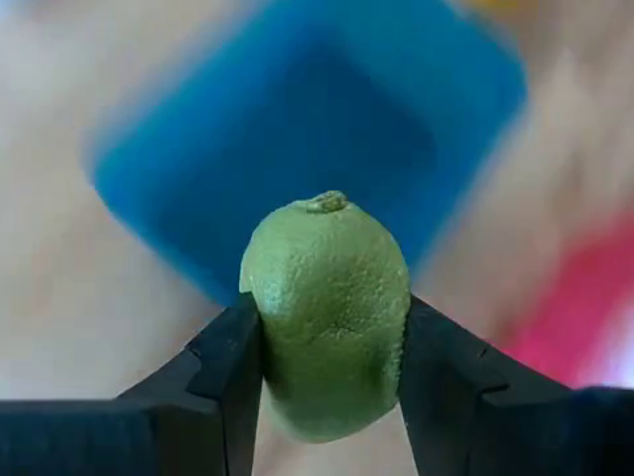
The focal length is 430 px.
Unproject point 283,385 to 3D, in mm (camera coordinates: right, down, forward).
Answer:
(-8, 33, 95)

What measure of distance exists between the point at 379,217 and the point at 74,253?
166mm

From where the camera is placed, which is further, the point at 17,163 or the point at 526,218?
the point at 526,218

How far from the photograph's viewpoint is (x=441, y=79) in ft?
0.826

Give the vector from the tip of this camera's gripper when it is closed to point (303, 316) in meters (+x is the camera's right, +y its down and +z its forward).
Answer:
(-0.006, -0.003, -0.020)

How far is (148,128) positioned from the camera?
0.226m

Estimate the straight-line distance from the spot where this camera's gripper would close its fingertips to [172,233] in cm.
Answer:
13.7

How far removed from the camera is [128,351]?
0.670 ft

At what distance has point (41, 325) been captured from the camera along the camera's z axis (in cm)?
19.6

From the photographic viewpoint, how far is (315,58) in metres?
0.262

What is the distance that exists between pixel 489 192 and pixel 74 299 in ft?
0.816

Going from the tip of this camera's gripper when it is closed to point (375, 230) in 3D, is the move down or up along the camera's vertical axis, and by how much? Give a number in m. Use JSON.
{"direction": "up", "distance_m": 0.022}

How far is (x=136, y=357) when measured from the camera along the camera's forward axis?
20.5cm

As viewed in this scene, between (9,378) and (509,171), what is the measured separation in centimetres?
30.6

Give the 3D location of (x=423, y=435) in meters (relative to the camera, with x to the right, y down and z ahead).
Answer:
(0.020, 0.037, 0.080)

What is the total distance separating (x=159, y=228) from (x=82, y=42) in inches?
4.39

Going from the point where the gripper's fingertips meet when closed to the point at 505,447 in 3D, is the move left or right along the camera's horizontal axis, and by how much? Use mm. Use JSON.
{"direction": "right", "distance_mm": 22}

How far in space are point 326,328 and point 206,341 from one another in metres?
0.028

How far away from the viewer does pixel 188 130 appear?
9.11 inches

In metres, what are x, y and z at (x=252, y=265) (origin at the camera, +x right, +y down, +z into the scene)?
(-0.015, 0.006, 0.096)

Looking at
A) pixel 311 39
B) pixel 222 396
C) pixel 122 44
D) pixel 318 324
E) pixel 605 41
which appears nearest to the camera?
pixel 222 396

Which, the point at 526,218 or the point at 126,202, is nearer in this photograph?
the point at 126,202

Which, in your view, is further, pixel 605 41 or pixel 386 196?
pixel 605 41

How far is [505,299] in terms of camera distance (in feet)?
0.881

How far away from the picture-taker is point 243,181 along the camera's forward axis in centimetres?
23.6

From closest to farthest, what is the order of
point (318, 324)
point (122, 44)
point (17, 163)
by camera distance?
1. point (318, 324)
2. point (17, 163)
3. point (122, 44)

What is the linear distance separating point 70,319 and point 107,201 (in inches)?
2.41
